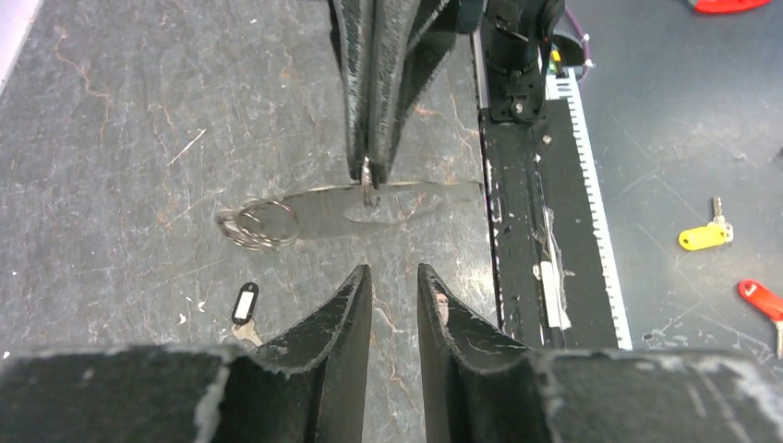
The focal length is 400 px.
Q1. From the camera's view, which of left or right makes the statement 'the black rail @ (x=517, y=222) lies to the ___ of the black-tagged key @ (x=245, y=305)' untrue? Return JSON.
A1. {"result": "left"}

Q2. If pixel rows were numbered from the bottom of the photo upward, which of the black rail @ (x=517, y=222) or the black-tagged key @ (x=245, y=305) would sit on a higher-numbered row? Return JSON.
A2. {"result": "the black rail"}

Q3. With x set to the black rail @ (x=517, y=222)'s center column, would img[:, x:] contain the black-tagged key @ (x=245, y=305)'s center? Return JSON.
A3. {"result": "no"}

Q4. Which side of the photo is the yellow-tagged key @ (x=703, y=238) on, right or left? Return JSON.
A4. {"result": "right"}

